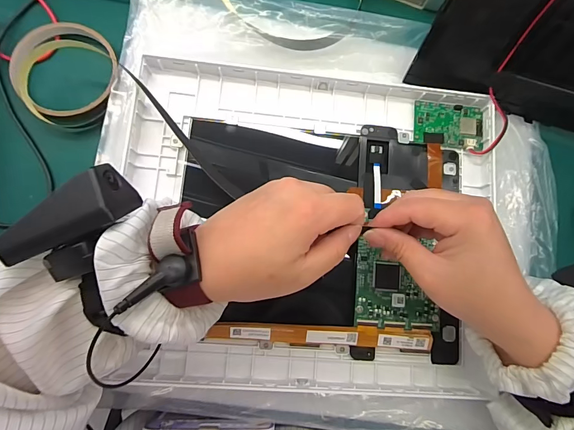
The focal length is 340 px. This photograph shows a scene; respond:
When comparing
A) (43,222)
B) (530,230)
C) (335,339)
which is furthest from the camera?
(530,230)

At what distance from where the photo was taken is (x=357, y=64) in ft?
1.026

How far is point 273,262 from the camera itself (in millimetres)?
184

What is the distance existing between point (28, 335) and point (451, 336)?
11.22 inches

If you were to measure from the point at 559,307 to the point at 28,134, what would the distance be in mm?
419

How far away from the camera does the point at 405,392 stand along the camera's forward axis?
25.7 cm

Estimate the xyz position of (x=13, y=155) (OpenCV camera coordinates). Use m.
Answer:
(-0.224, -0.049, 0.299)

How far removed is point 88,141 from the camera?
31.4 centimetres

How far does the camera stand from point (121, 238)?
18.0 centimetres

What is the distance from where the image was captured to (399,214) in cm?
20.5

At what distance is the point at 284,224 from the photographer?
186 millimetres

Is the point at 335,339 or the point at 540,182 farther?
the point at 540,182

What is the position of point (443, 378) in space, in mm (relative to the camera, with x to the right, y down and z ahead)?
(128, 133, 271)

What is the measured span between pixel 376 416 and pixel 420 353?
0.198 ft

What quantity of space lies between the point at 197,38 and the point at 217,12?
0.091 feet

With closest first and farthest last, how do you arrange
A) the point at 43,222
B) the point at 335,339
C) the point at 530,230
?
the point at 43,222 < the point at 335,339 < the point at 530,230

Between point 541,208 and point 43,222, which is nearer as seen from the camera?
point 43,222

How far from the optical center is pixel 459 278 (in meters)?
0.189

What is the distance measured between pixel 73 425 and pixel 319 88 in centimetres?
29.9

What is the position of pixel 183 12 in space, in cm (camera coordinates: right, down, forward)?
(-8.7, -17.2, 29.7)

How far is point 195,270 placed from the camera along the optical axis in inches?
7.40

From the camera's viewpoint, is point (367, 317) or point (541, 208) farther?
point (541, 208)

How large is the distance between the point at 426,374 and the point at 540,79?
263mm
